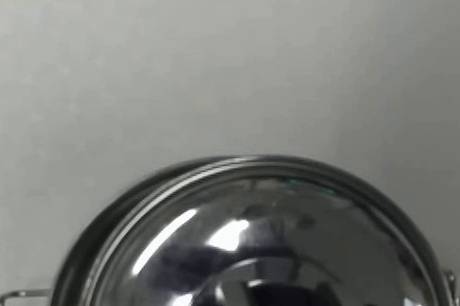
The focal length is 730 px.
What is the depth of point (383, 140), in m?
0.236
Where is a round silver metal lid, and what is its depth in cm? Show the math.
Pixel: (260, 221)
Edge pixels: (87, 278), (435, 258)
Size in the image = sqrt((435 - 87)^2 + (278 - 258)^2) = 349 px
Real size: about 9.5 cm
Distance from the camera = focal length * real size / size in the image = 730 * 9.5 / 349 = 19.9 cm
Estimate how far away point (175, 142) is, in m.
0.233
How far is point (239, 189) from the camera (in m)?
0.200
